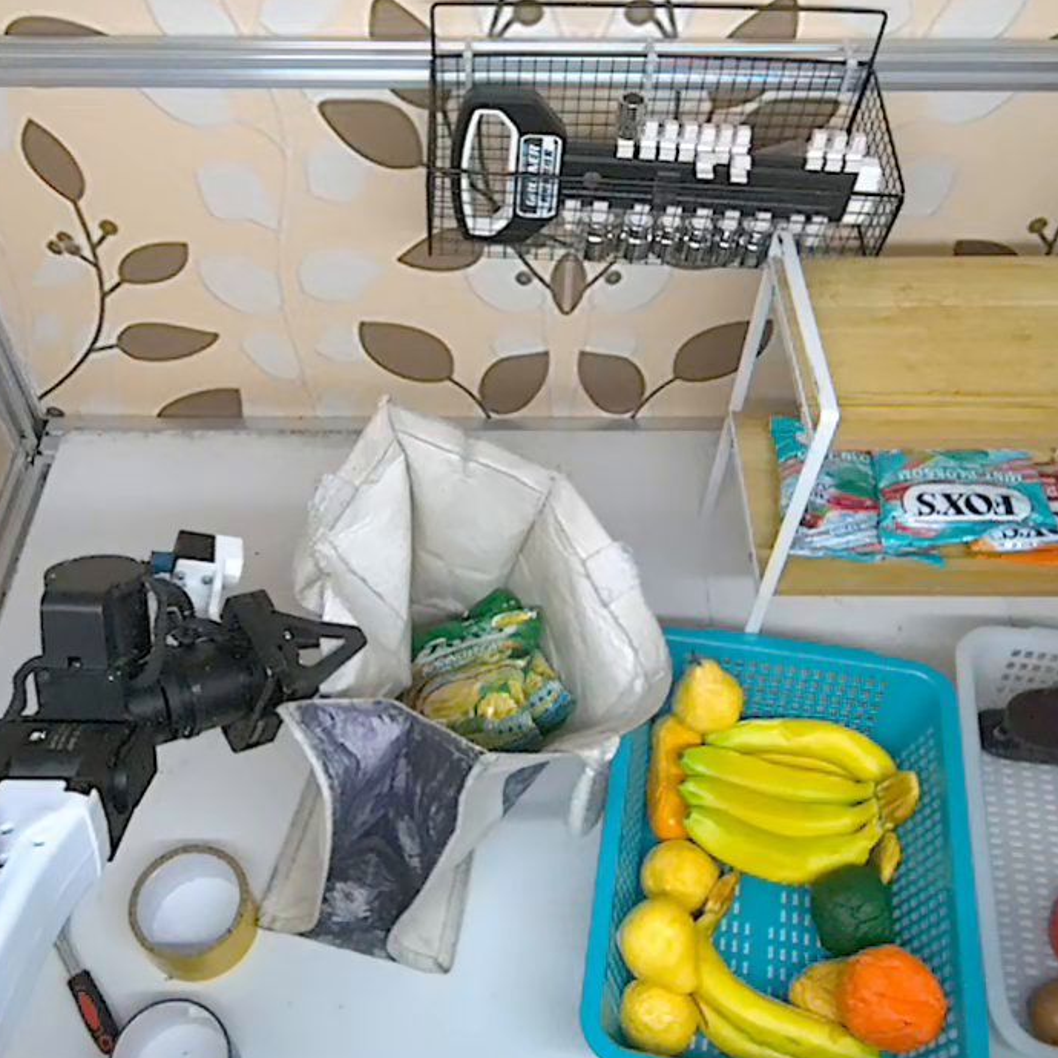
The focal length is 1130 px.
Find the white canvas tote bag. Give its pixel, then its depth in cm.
(514, 644), 91.2 cm
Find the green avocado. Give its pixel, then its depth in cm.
(851, 911), 82.8 cm
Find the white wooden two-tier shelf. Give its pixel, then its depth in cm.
(903, 423), 77.5 cm
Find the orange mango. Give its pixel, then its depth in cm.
(670, 735), 93.9 cm
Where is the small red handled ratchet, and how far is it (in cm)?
(95, 1012), 83.3 cm
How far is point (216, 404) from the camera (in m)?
1.254
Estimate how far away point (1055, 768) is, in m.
0.971
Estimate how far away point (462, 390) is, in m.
1.238
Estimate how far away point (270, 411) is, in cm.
125.2
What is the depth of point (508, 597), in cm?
100.5
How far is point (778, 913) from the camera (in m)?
0.894
